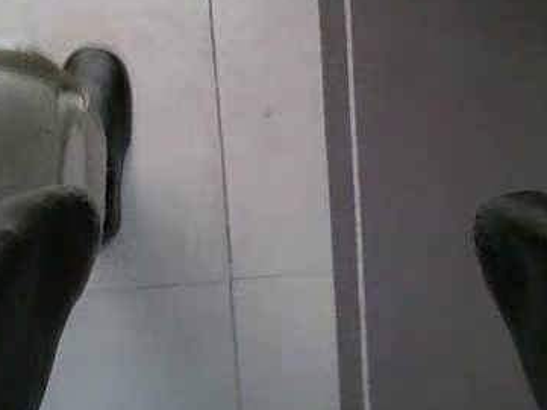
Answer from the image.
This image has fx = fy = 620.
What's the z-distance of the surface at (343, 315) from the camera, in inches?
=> The camera is 25.7 inches from the surface at (343, 315).
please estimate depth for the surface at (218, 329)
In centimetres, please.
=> I'd estimate 66.1 centimetres.
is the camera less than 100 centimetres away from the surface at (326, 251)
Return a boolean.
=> True
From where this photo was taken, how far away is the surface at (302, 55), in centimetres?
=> Maybe 60.0 centimetres.
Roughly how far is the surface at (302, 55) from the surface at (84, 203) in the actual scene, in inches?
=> Approximately 20.7 inches.
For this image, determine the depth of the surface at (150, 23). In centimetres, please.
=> About 57.7 centimetres.
